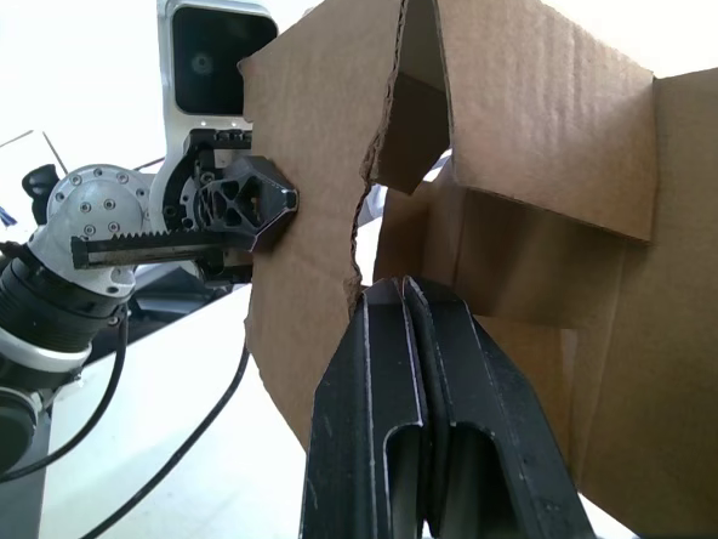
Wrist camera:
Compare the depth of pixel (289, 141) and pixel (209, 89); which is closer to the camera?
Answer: pixel (289, 141)
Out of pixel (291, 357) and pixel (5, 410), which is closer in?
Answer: pixel (291, 357)
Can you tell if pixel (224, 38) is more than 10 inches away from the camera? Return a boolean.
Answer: false
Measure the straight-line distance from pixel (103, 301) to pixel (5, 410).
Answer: 2.8 inches
